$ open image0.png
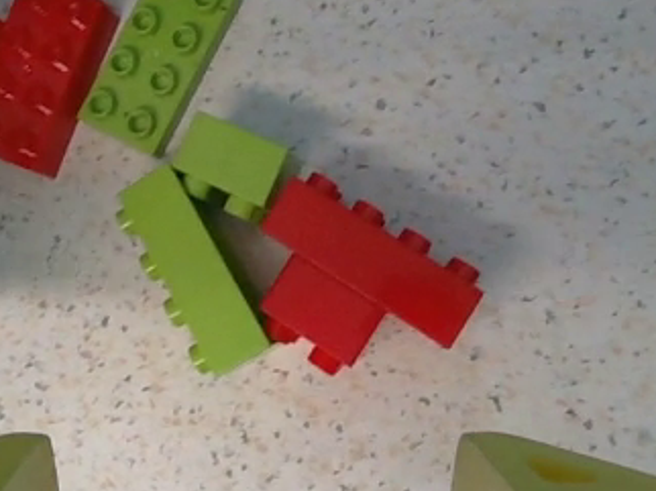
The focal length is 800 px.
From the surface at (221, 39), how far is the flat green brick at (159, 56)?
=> Roughly 2.2 centimeters.
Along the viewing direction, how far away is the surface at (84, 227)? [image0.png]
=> Roughly 27.2 centimeters.
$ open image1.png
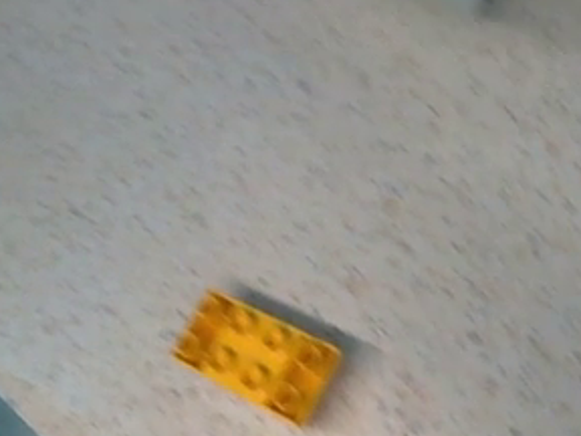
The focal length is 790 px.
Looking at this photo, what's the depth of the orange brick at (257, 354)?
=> Roughly 28.7 centimeters.
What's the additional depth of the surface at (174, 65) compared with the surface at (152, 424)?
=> Roughly 8.2 centimeters.
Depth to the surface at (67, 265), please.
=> Roughly 36.9 centimeters.
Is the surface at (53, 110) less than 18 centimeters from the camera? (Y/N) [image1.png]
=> N.
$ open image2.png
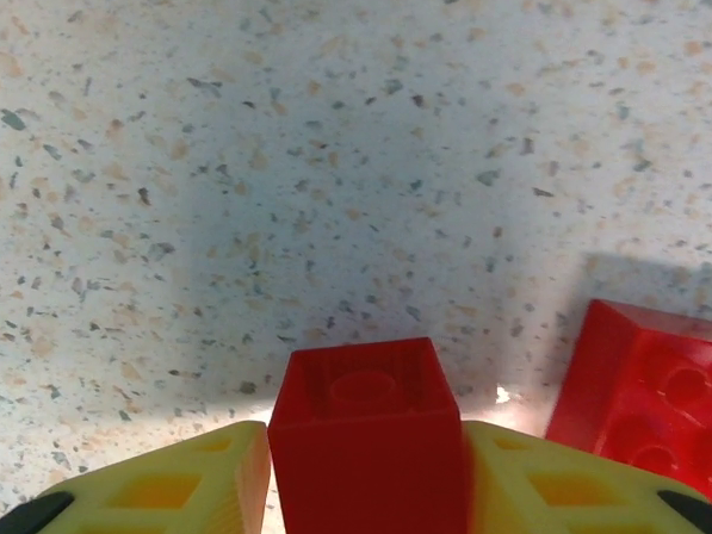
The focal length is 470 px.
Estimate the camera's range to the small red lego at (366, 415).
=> Roughly 7.8 centimeters.
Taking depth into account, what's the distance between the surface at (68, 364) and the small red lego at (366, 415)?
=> Roughly 7.4 centimeters.
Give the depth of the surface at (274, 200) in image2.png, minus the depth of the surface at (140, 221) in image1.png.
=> -26.5 centimeters.
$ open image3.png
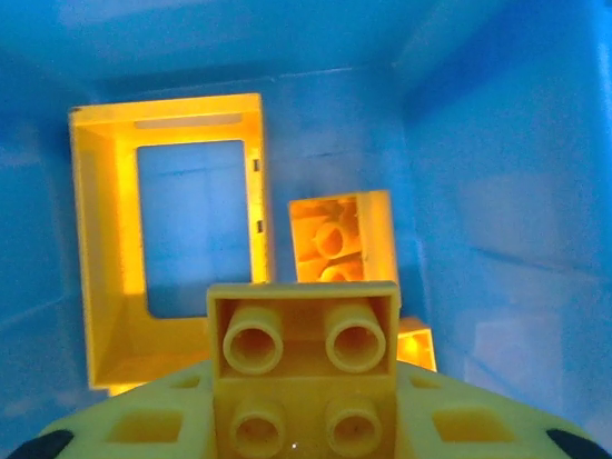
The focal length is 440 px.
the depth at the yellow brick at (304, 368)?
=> Roughly 7.0 centimeters.
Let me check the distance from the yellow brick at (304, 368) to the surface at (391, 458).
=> Roughly 2.4 centimeters.
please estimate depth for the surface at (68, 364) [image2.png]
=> Roughly 10.6 centimeters.
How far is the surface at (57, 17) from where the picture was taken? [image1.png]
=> Roughly 44.8 centimeters.
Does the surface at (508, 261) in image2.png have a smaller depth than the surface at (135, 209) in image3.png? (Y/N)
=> Y.
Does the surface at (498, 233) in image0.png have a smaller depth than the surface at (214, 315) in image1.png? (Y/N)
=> Y.
